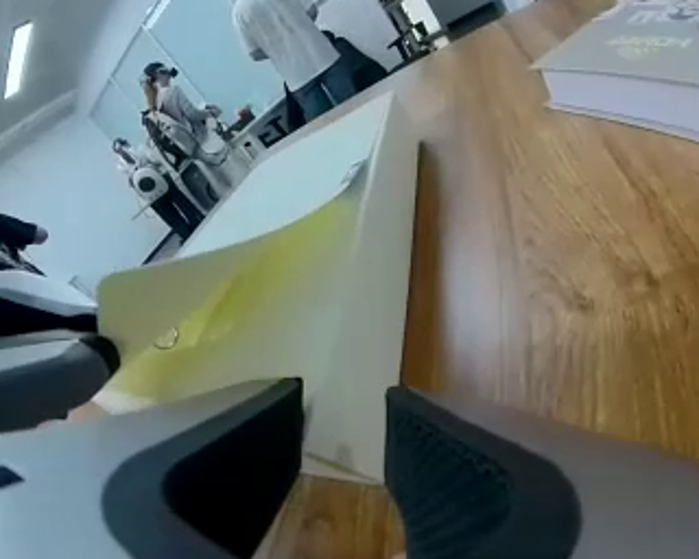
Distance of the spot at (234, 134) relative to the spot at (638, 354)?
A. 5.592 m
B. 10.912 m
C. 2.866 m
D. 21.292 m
C
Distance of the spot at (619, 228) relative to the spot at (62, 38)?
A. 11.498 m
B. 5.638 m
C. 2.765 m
B
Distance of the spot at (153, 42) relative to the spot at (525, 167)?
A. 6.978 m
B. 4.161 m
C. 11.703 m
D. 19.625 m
B
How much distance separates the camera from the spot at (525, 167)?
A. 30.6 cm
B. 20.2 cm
B
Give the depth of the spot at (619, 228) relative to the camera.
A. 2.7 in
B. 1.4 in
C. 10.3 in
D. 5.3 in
D
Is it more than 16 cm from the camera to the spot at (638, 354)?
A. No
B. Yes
A
